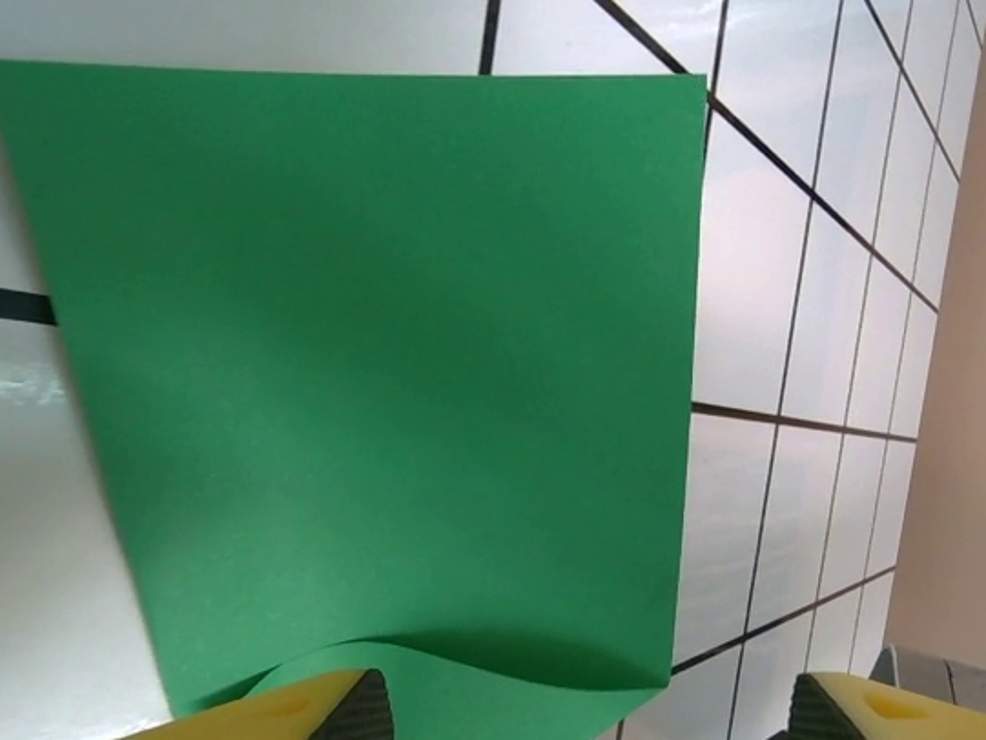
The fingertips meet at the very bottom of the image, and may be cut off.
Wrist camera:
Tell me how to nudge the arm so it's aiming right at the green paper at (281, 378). Roughly 50 millimeters to the left and 29 millimeters up.
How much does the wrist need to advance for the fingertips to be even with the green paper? 41 millimeters ahead.
